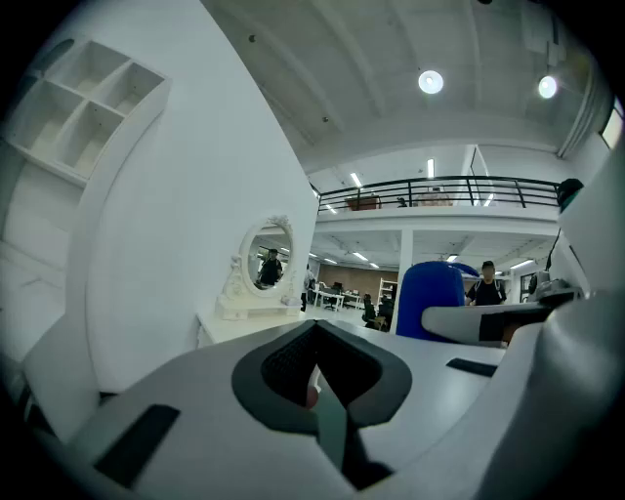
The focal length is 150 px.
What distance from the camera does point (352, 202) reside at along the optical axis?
3745 mm

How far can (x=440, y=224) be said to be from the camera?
2156 millimetres

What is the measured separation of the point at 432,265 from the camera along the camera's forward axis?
13.4 centimetres

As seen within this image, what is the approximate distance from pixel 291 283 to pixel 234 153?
3.862 feet

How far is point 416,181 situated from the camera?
273.2cm

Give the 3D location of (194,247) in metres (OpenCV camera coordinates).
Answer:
(-0.695, 0.002, 0.720)

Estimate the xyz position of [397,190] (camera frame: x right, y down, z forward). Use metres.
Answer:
(1.971, -1.327, 3.064)

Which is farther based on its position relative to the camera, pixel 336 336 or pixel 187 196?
pixel 187 196

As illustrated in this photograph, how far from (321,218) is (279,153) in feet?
8.94

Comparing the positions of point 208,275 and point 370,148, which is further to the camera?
point 370,148

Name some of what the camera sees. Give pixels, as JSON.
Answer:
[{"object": "mirror", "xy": [267, 257]}]

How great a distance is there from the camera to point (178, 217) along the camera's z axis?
0.64 m

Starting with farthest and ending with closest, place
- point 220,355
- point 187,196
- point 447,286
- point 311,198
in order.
point 311,198
point 187,196
point 447,286
point 220,355

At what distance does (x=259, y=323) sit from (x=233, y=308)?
195 millimetres

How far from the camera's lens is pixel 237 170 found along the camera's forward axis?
90.0 cm

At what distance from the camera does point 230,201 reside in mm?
886

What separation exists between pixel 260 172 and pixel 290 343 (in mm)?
1240

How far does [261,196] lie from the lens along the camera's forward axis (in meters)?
1.08
